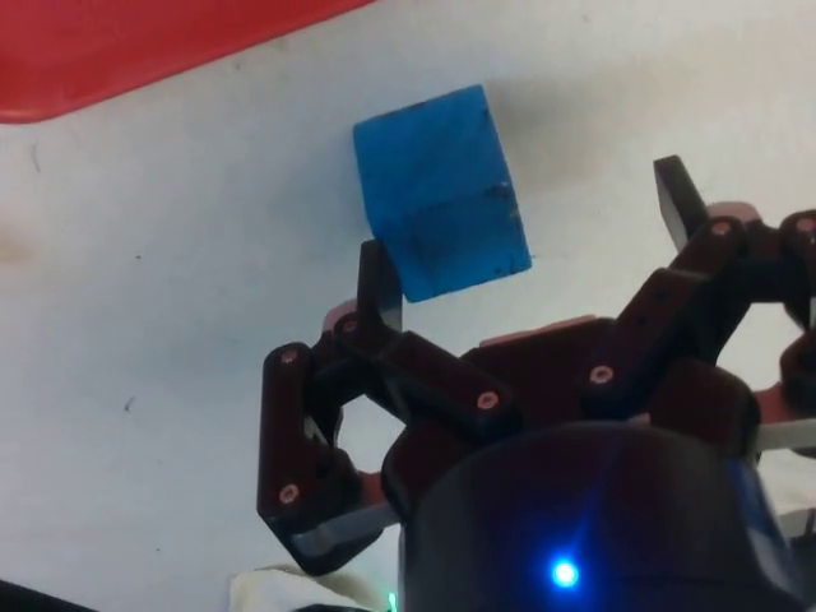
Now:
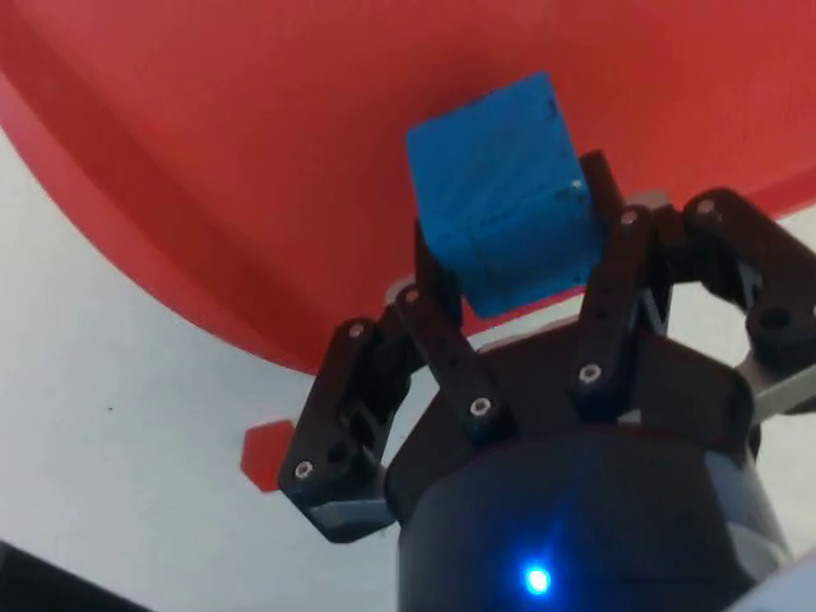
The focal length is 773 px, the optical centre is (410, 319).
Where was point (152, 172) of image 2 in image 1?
out of view
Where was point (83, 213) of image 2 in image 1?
out of view
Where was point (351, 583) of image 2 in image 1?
[97, 475]
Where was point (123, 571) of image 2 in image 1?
out of view
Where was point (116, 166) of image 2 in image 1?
out of view
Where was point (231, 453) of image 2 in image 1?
out of view
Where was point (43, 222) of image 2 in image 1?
out of view
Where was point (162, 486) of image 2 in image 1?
out of view
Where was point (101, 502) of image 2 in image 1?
out of view
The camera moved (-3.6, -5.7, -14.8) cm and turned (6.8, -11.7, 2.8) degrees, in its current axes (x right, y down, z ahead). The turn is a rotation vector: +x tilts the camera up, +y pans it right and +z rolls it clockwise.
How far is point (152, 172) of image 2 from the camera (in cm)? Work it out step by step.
Same point in image 1: out of view, so can't triangulate
Depth by eye ≈ 32.3 cm
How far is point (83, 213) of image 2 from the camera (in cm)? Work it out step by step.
Same point in image 1: out of view, so can't triangulate
Depth by eye ≈ 31.0 cm
